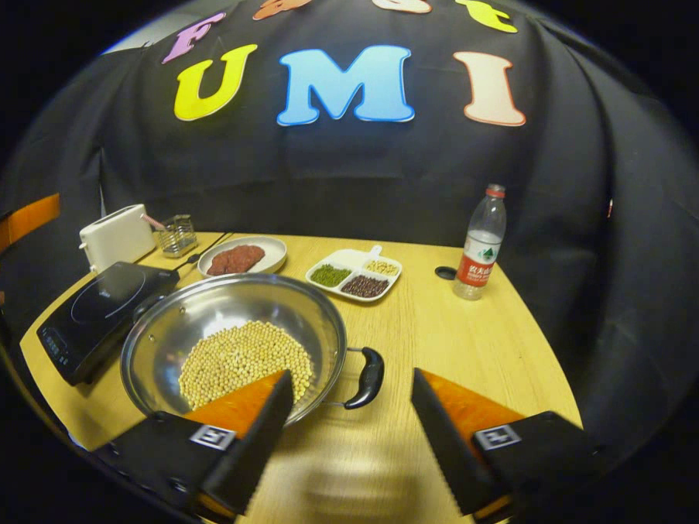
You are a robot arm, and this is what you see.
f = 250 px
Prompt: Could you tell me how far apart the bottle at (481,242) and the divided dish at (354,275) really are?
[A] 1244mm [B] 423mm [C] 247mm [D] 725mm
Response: [C]

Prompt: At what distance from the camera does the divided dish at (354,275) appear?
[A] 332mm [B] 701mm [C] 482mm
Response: [C]

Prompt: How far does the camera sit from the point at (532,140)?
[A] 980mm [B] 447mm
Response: [B]

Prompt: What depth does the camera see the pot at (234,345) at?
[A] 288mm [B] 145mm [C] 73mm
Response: [A]

